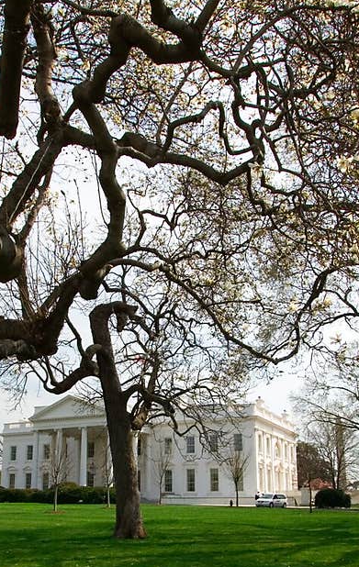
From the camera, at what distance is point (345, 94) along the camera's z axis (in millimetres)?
7556

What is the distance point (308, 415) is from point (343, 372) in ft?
136

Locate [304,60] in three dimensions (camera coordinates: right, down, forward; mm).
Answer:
(1409, -2454, 7712)

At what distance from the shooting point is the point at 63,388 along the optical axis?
42.5 feet

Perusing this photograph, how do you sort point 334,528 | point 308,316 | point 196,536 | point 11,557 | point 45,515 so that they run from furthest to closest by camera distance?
point 45,515, point 334,528, point 196,536, point 11,557, point 308,316

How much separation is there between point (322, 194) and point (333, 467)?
203 feet

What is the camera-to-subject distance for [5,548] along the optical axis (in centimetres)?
1543

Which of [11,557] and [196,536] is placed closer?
[11,557]

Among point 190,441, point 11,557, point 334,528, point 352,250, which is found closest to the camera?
point 352,250

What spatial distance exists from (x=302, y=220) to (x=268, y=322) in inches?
217

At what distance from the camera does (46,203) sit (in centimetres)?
976

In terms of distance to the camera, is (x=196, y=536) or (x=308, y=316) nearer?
(x=308, y=316)

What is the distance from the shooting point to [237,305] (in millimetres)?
14147

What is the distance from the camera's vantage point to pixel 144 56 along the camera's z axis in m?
9.52

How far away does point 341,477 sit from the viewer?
2489 inches

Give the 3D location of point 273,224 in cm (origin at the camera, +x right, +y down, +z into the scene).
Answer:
(124, -72, 861)

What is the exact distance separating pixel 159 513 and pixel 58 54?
26.2 m

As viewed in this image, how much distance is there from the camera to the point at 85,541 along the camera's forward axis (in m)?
16.7

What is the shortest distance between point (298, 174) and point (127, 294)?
404 inches

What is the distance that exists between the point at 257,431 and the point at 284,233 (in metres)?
68.0

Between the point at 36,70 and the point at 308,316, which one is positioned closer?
the point at 36,70

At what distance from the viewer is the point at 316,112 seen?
7984mm

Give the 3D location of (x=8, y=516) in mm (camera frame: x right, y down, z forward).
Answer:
(-7758, 10606, 26658)
